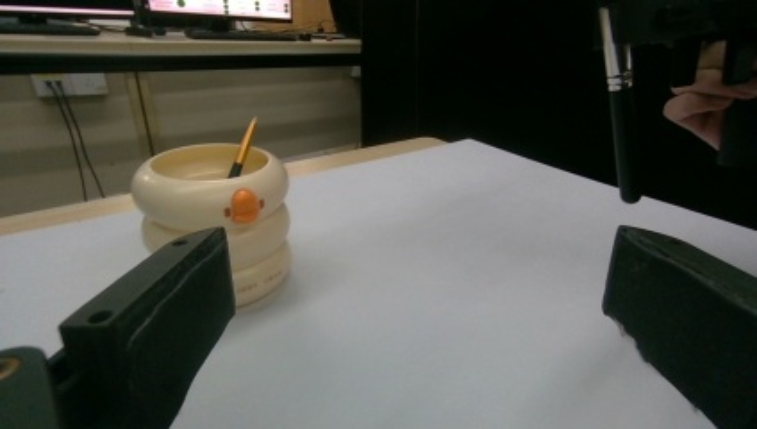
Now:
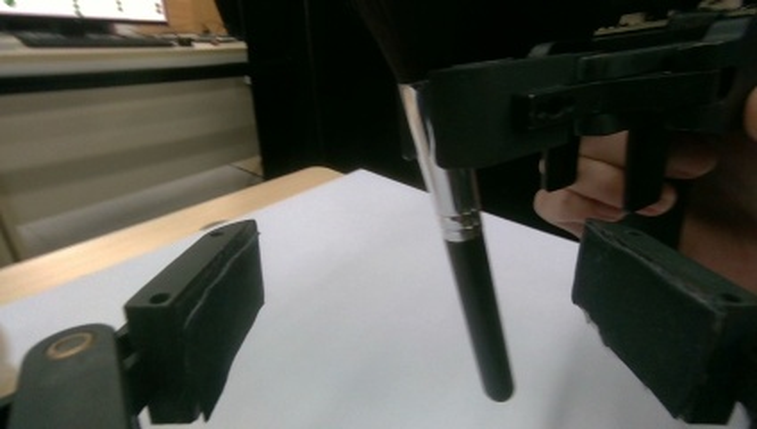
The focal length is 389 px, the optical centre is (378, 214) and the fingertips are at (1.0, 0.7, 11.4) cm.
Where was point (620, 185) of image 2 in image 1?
[720, 77]
